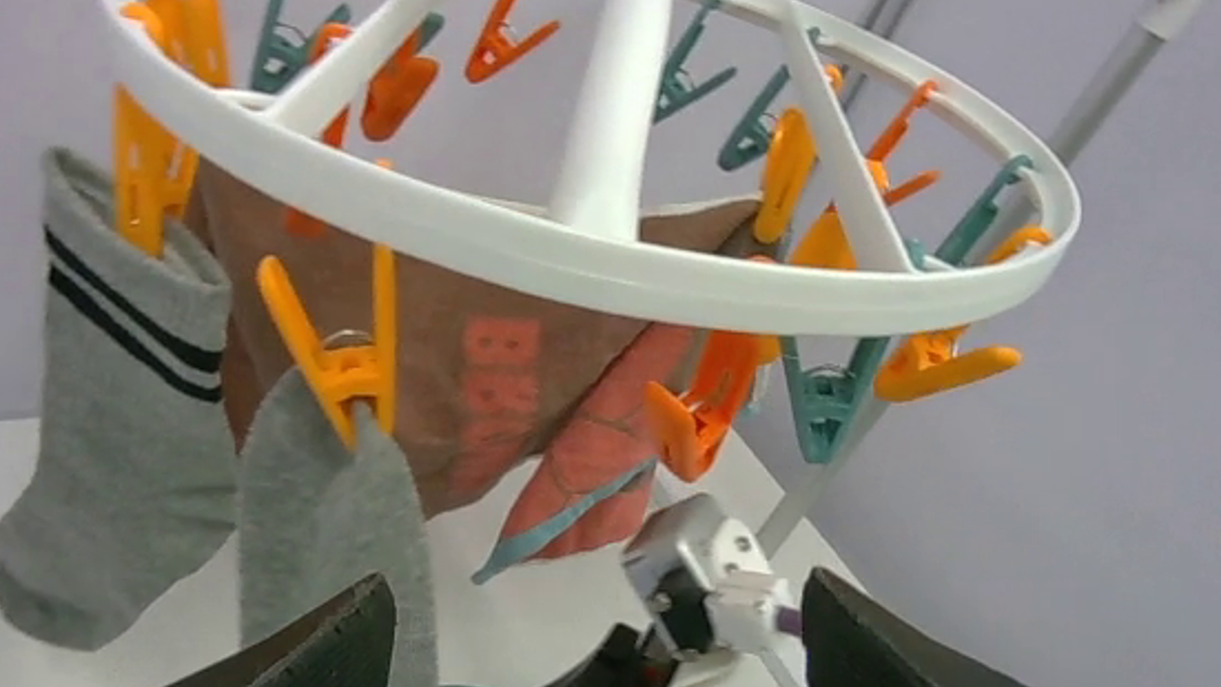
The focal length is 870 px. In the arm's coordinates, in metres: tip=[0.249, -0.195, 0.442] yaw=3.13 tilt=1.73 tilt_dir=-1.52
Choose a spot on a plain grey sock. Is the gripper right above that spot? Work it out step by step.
Plain grey sock: pixel (324, 517)
Going straight down, the gripper lands: below the picture
Offset right in the picture: about -0.052 m
Offset up in the picture: about 0.091 m
Picture right, in the arm's axes = (cos(yaw), sin(yaw)) = (cos(3.13), sin(3.13)) = (-1.000, 0.012)
Picture up, in the arm's axes = (-sin(yaw), cos(yaw)) = (-0.012, -1.000)
Move = offset right * picture right + offset up * picture up = -0.052 * (-1.000, 0.012) + 0.091 * (-0.012, -1.000) = (0.051, -0.092) m
Target = tip + move = (0.249, -0.195) + (0.051, -0.092) = (0.300, -0.287) m
Length of the move = sqrt(0.051^2 + (-0.092)^2) = 0.105 m
Lined up (within 0.02 m)? 0.105 >= 0.02, so no
